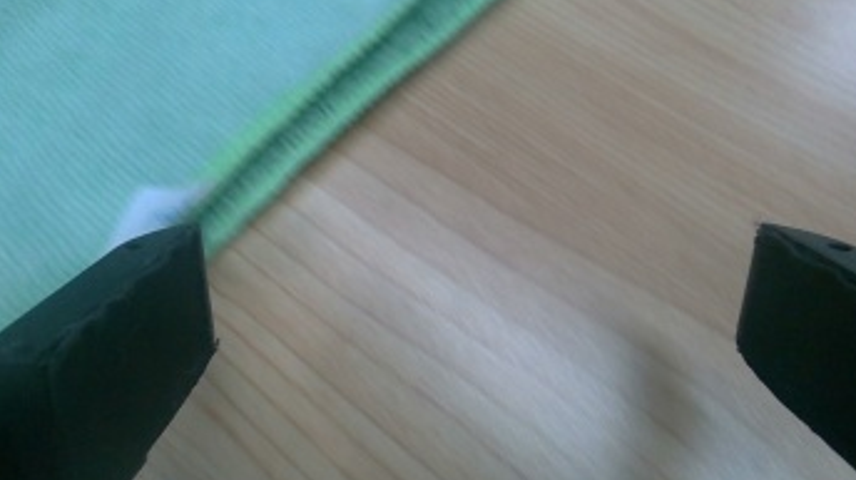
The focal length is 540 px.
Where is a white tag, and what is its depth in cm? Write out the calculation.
Pixel: (160, 205)
Opposite edges: (119, 220), (208, 187)
Span in the image = √((208 − 119)² + (220 − 187)²) = 95 px
Real span ≈ 2.1 cm
Depth = focal length × real span / span in the image = 540 × 2.1 / 95 = 11.9 cm
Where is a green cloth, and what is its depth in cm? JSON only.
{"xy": [138, 73], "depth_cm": 14.8}
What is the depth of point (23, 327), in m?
0.058
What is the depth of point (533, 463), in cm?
10.5
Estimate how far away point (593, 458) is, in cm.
10.5
